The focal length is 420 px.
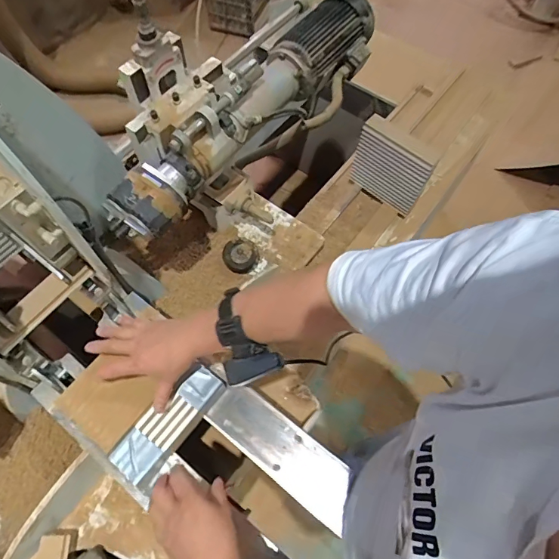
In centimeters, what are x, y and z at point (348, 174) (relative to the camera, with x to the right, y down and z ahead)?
(17.2, -26.3, 106.0)

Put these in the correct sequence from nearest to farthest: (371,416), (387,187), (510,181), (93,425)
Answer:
(93,425), (387,187), (371,416), (510,181)

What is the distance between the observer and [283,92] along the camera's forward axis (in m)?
0.84

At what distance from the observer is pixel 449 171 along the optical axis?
1.12 metres

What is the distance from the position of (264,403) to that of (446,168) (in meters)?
0.81

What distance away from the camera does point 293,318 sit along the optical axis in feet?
1.48

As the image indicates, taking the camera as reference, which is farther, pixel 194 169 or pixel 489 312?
pixel 194 169

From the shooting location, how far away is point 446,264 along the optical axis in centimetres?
31.9

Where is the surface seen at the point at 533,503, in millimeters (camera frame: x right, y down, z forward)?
(137, 121, 228)

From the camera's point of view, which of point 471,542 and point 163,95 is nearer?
point 471,542

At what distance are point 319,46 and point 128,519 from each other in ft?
3.12

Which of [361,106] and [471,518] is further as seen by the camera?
[361,106]

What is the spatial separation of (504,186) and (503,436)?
5.850 feet

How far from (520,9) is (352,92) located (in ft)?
5.05

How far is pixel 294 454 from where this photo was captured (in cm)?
60.9

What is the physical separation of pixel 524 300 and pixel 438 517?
14.1 cm

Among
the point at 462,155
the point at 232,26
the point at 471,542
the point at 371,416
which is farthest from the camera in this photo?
the point at 232,26

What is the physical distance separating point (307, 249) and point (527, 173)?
1.27 meters

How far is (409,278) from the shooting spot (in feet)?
1.13

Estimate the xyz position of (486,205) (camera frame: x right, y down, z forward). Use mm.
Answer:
(862, -307, 1781)

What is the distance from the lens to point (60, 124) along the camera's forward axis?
27.66 inches

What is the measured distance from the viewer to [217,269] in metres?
0.92

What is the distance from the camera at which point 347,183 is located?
1074mm
